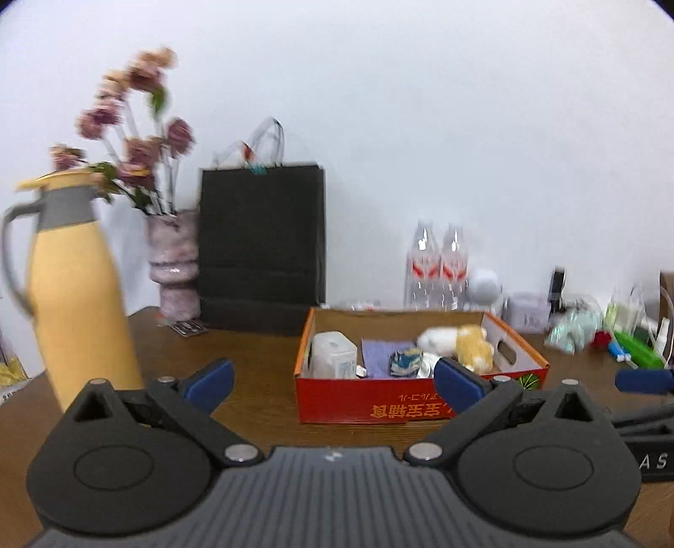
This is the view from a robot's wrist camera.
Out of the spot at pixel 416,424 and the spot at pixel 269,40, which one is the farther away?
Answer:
spot at pixel 269,40
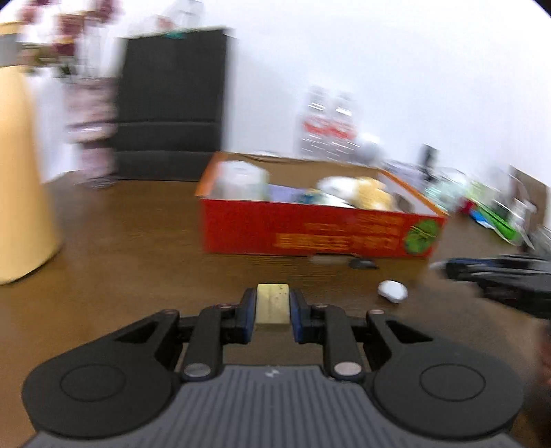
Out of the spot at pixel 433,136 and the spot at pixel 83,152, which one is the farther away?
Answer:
spot at pixel 433,136
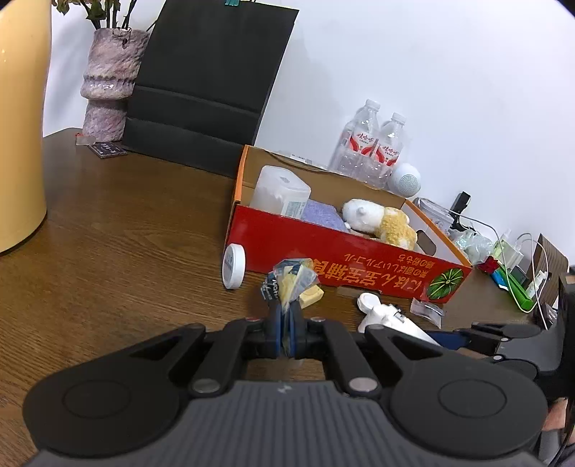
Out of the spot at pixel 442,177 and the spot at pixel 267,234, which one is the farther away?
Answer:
spot at pixel 442,177
